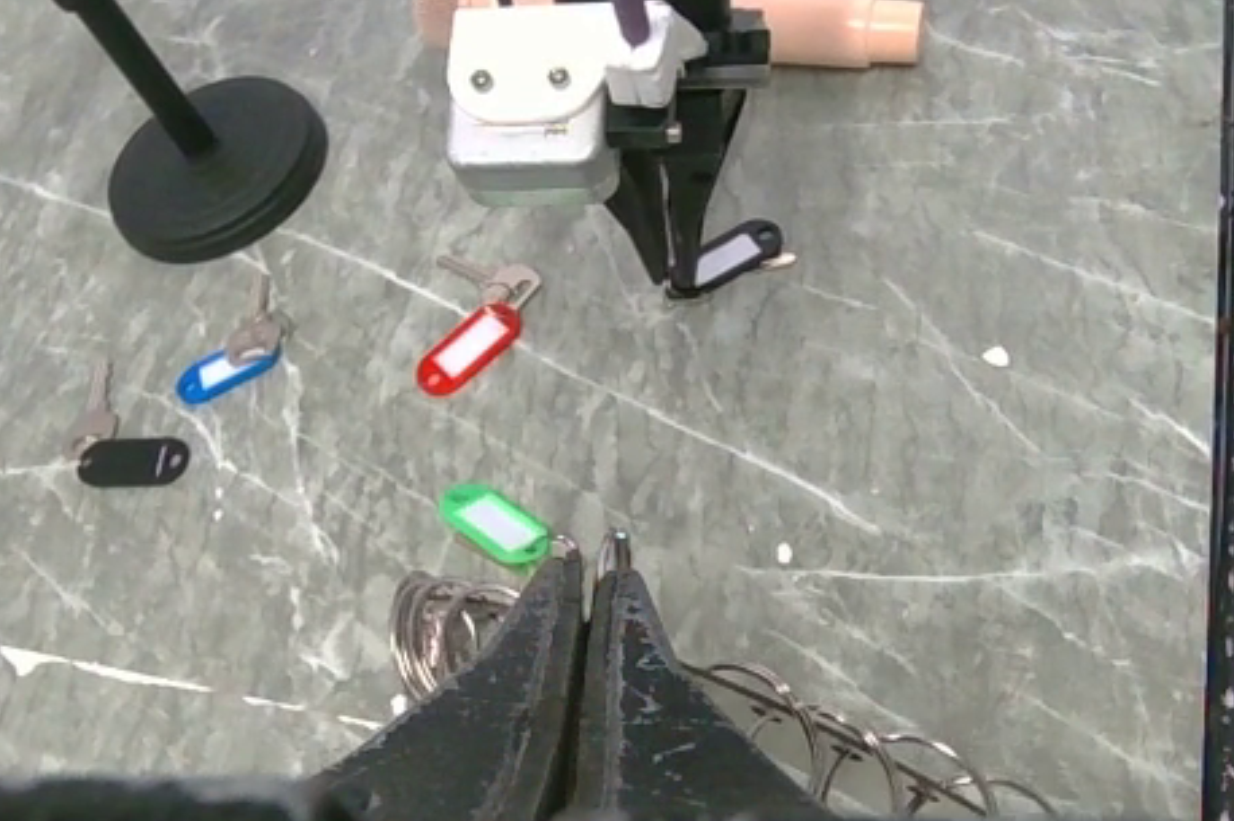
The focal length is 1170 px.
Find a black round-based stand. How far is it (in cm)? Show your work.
Pixel: (200, 203)
Edges: (122, 236), (311, 106)
Size in pixels = sqrt((311 - 122)^2 + (236 - 106)^2) = 229 px
Physical size: about 10.8 cm
Distance from the camera = focal length * physical size / size in pixels = 1170 * 10.8 / 229 = 55.2 cm
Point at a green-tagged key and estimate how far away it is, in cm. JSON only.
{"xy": [486, 515], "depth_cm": 42.8}
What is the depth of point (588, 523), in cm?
42.4
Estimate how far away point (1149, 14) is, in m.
0.488
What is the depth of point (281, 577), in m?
0.443
